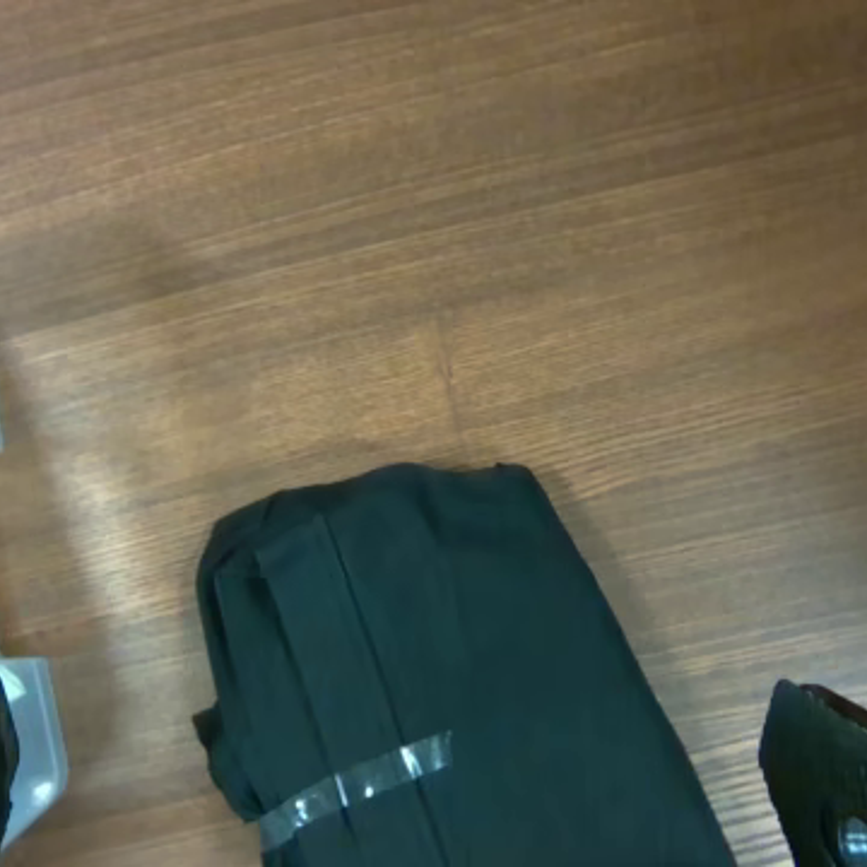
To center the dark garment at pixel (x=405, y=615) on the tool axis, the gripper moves 2 mm to the left and 126 mm down.
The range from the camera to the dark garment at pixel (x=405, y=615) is 313 mm.
